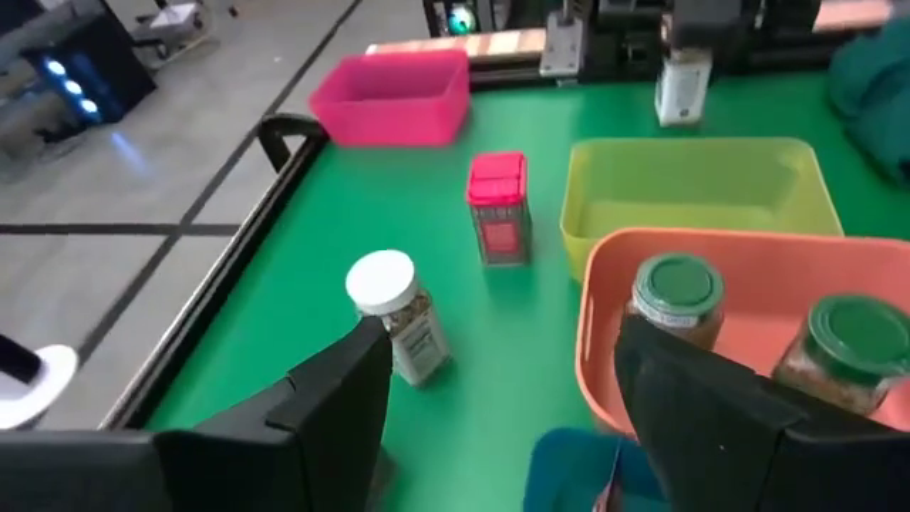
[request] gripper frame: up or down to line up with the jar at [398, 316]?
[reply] Down
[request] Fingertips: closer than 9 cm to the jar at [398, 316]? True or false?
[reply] False
